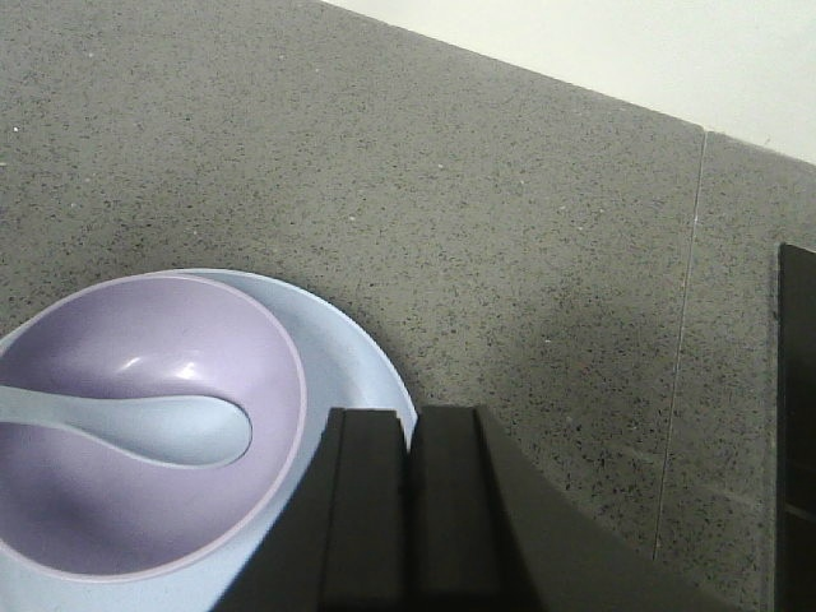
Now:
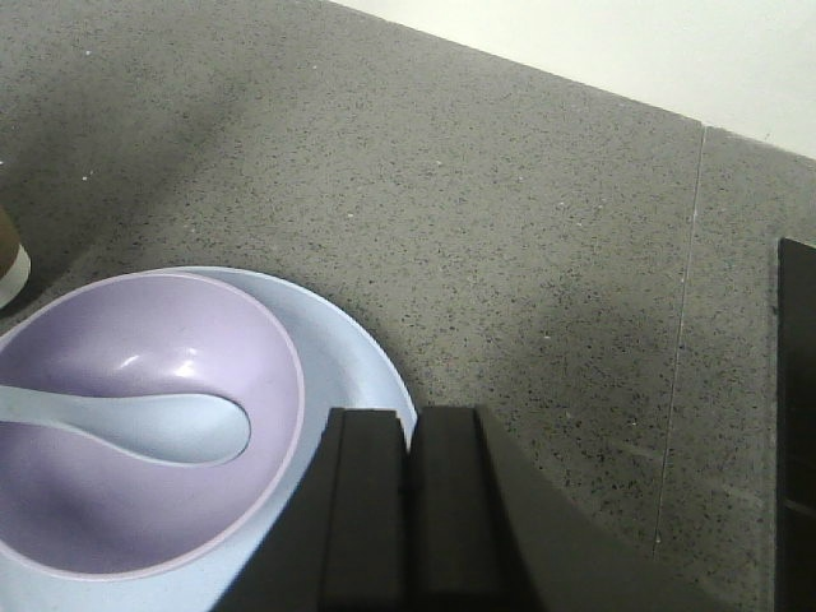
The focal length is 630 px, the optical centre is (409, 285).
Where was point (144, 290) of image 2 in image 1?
[146, 291]
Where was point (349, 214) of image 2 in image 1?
[351, 217]
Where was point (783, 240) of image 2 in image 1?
[784, 245]
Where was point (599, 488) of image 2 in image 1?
[600, 492]
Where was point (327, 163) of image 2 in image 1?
[328, 166]
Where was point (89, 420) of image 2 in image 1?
[91, 421]
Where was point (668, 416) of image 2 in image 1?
[669, 420]
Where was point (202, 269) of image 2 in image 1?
[204, 271]
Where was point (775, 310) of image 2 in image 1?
[776, 315]
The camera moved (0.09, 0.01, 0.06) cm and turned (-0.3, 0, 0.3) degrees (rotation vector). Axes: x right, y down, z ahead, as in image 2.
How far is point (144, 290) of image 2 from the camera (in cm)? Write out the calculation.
In image 1: (146, 291)
Lens distortion: small
With the camera's turn undone = (146, 291) rotated by (0.3, 0, -0.3) degrees = (146, 289)
Parallax in x = 146 - 144 = 2 px, too small to triangulate
Depth: about 29.8 cm
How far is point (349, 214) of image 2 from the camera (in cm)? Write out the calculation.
In image 1: (351, 217)
Lens distortion: small
With the camera's turn undone = (351, 217) rotated by (0.3, 0, -0.3) degrees = (351, 214)
Parallax in x = 351 - 349 = 2 px, too small to triangulate
Depth: about 41.4 cm
